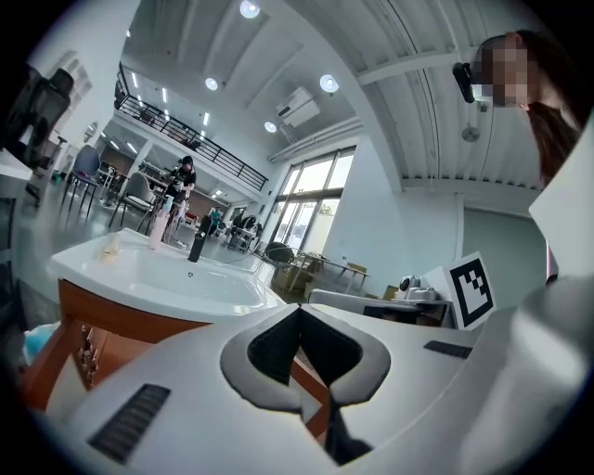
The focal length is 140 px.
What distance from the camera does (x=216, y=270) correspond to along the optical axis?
0.521 m

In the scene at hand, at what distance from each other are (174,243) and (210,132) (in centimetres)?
571.4

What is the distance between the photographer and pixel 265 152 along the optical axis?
632.3 cm

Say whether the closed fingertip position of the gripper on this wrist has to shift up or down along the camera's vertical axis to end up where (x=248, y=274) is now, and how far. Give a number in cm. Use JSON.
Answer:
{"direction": "down", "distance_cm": 13.6}

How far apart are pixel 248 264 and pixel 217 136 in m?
5.824

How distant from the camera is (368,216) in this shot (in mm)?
2532

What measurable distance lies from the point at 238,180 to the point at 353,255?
5.524 m

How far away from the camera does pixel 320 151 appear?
471.5cm

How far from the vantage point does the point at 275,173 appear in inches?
253.76

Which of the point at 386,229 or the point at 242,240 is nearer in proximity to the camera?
the point at 386,229

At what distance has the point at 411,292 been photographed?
0.387 feet

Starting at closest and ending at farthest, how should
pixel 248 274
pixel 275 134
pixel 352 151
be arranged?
pixel 248 274 < pixel 352 151 < pixel 275 134

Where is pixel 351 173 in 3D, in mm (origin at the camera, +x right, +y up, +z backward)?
(1314, 1562, -3199)

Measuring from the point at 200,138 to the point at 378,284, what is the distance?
7812mm

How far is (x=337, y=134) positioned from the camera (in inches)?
155.43

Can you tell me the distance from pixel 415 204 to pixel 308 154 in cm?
439.3

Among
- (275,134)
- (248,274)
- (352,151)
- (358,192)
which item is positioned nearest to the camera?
(248,274)

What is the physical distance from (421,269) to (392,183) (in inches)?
58.63

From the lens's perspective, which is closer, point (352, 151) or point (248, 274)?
point (248, 274)

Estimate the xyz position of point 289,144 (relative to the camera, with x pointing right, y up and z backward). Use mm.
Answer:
(-424, 4336, -5959)

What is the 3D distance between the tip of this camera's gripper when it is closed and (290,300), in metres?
2.074

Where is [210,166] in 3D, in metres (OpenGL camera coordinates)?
(-3.519, 2.791, -4.783)

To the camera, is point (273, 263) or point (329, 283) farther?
point (329, 283)

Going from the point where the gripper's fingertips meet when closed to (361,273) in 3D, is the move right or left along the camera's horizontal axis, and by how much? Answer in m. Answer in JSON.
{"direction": "right", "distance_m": 0.849}

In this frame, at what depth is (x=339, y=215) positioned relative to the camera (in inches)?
118.63

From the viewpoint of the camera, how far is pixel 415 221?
1897 millimetres

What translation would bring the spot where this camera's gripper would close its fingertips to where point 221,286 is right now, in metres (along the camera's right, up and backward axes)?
(-0.279, -0.125, -0.337)
